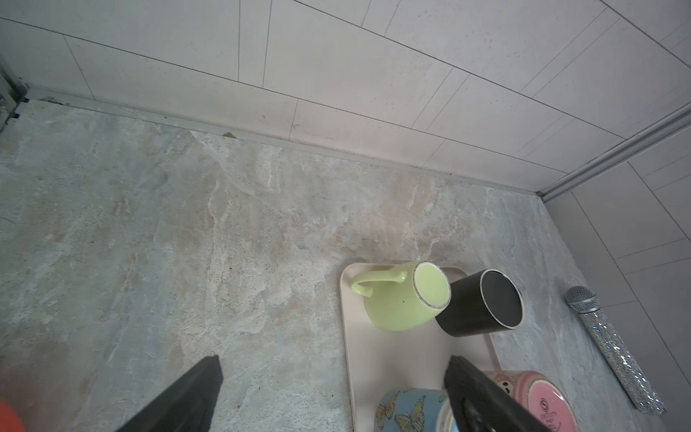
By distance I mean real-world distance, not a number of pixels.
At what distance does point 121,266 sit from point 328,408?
28.8 cm

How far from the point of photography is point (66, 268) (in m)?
0.260

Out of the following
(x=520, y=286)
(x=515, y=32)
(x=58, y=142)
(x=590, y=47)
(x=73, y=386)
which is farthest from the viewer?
(x=520, y=286)

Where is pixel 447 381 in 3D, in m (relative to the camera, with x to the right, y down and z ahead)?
(0.043, 0.055, 0.092)

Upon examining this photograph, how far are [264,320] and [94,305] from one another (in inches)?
6.94

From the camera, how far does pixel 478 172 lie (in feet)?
2.100

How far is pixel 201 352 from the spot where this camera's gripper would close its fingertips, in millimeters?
244

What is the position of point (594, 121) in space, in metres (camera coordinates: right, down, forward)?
(0.564, -0.215, 0.526)

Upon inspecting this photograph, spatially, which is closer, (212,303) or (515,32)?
(212,303)

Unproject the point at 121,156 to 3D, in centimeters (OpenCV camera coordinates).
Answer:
(-29.4, -9.1, 33.2)

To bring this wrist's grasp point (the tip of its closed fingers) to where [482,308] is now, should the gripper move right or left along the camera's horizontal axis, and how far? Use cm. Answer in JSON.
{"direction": "right", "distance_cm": 20.4}

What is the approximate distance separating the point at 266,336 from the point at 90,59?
426mm

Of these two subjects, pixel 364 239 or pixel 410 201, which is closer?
pixel 364 239

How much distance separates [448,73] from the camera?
0.415 meters

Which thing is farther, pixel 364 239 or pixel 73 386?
pixel 364 239

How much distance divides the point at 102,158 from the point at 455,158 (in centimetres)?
66.2

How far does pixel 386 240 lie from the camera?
1.428 ft

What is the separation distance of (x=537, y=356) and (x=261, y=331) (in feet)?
1.627

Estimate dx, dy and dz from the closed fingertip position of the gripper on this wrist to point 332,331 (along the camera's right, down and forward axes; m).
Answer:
(-0.004, 0.084, 0.237)

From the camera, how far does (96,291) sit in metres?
0.260

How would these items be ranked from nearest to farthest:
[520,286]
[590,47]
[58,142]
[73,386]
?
[73,386], [58,142], [590,47], [520,286]

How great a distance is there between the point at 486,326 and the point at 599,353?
1.293 ft

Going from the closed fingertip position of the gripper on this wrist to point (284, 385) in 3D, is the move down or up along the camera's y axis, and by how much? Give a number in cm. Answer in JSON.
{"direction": "down", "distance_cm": 12.5}

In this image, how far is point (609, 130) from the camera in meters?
0.552

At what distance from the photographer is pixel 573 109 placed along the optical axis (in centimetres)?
49.2

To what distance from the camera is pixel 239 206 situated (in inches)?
14.23

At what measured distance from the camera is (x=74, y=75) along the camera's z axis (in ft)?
1.133
